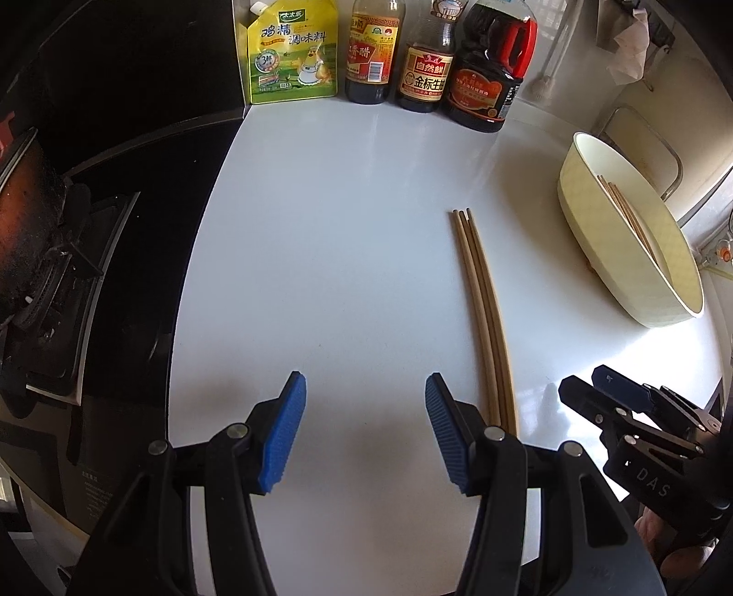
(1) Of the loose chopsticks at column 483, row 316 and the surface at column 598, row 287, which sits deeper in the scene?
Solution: the surface at column 598, row 287
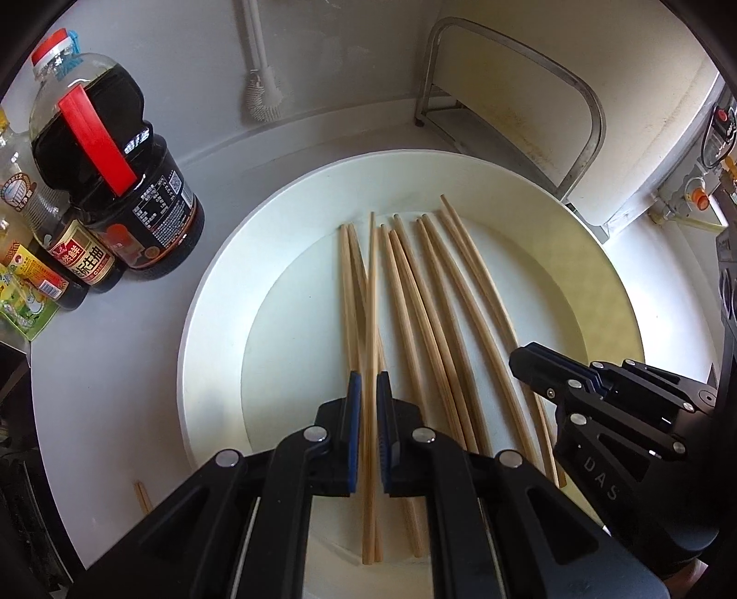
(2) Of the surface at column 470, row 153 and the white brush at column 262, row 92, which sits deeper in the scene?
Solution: the surface at column 470, row 153
